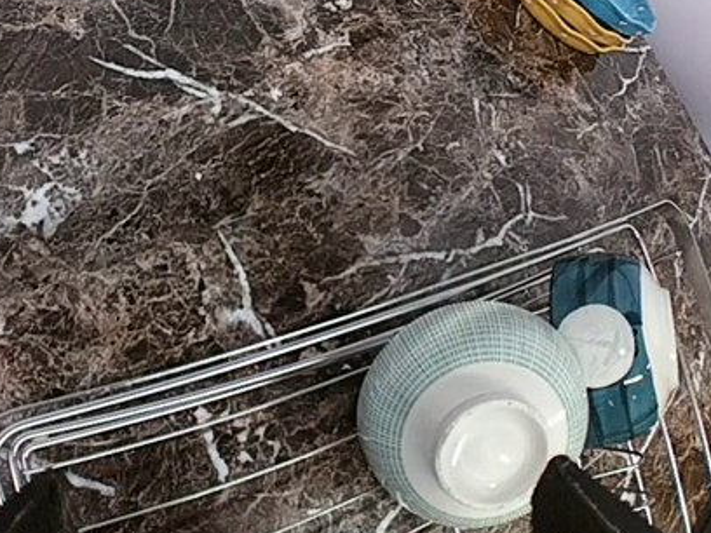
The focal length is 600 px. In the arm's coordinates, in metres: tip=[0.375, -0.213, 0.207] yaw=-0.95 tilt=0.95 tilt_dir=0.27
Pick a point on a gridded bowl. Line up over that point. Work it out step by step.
Gridded bowl: pixel (473, 396)
Where the gripper would land: (127, 469)
Offset right in the image ≈ 0.115 m
Offset up in the image ≈ 0.028 m
Image right, in the arm's axes = (cos(yaw), sin(yaw)) = (cos(-0.95), sin(-0.95)) = (0.582, -0.813)
Image up, in the arm's axes = (-sin(yaw), cos(yaw)) = (0.813, 0.582)
Move = offset right · image right + offset up · image up = 0.115 · (0.582, -0.813) + 0.028 · (0.813, 0.582) = (0.090, -0.077) m
New position = tip + move = (0.375, -0.213) + (0.090, -0.077) = (0.465, -0.290) m
Length of the move = √(0.090² + (-0.077)²) = 0.118 m
Lined up already (within 0.02 m)? 0.118 ≥ 0.02, so no
